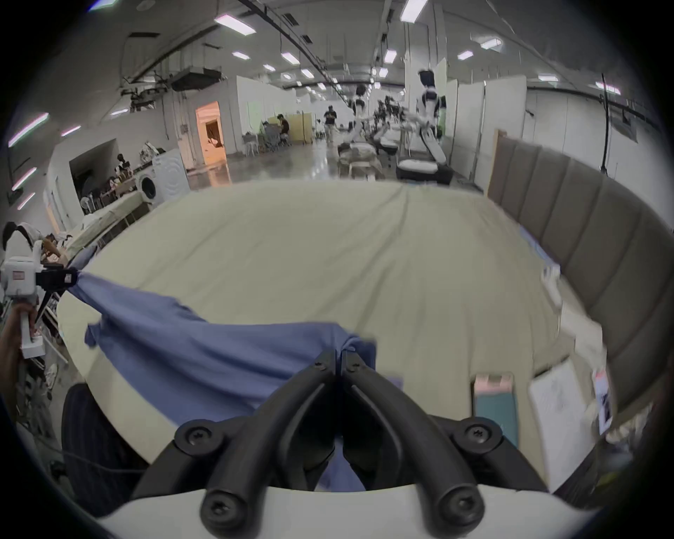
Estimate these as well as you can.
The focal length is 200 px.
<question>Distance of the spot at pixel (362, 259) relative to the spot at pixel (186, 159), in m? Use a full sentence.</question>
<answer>The actual distance between the spot at pixel (186, 159) and the spot at pixel (362, 259) is close to 8.525 m.</answer>
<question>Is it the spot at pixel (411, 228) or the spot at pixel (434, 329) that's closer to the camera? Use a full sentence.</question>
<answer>Out of the spot at pixel (411, 228) and the spot at pixel (434, 329), closest to the camera is the spot at pixel (434, 329).</answer>
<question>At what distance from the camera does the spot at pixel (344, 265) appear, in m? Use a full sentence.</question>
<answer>The range from the camera to the spot at pixel (344, 265) is 0.409 m.</answer>
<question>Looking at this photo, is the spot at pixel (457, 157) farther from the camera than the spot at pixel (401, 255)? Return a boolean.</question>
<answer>true</answer>
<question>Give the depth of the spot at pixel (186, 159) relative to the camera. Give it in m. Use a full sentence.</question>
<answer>The range from the camera to the spot at pixel (186, 159) is 5.297 m.</answer>
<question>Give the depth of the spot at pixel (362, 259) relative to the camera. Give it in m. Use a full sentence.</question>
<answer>The distance from the camera to the spot at pixel (362, 259) is 0.423 m.</answer>
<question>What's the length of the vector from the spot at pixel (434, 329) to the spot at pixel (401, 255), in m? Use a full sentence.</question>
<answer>Measured point to point, the spot at pixel (434, 329) and the spot at pixel (401, 255) are 0.196 m apart.</answer>
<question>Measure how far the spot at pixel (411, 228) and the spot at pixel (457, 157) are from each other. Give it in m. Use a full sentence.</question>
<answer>The actual distance between the spot at pixel (411, 228) and the spot at pixel (457, 157) is close to 3.813 m.</answer>
